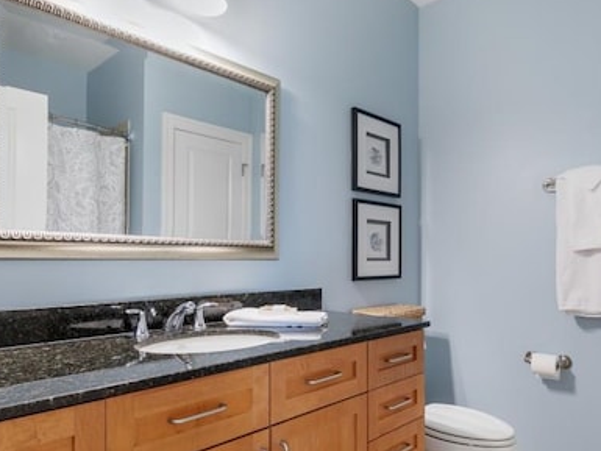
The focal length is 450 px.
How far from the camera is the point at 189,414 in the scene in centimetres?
95

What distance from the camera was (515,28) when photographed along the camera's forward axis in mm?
2377

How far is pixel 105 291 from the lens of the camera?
140cm

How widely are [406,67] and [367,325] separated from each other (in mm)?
1736

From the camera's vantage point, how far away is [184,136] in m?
1.66

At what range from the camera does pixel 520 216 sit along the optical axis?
2.28m

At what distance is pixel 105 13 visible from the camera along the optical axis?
4.78 feet

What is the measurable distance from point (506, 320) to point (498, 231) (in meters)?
0.47

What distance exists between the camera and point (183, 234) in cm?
161

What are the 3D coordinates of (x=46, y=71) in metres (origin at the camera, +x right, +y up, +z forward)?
(-0.72, 0.43, 1.34)

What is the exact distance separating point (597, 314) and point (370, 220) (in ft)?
3.65

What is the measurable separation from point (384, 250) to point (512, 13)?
1393 mm

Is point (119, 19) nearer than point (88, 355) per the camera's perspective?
No

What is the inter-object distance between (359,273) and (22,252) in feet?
4.77

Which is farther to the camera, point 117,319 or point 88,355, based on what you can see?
point 117,319

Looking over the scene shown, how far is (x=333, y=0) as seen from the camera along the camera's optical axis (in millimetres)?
2234

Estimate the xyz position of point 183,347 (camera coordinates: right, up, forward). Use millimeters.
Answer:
(-347, -365, 1334)

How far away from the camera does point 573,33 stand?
7.16ft

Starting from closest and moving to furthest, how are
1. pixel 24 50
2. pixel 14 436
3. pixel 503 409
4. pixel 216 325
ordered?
pixel 14 436 < pixel 24 50 < pixel 216 325 < pixel 503 409

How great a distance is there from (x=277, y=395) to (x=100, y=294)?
649mm

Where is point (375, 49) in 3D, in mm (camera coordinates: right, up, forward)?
(400, 923, 2458)

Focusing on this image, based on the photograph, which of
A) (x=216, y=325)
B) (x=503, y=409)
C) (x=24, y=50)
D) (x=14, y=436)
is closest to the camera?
(x=14, y=436)

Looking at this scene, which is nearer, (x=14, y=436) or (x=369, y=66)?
(x=14, y=436)
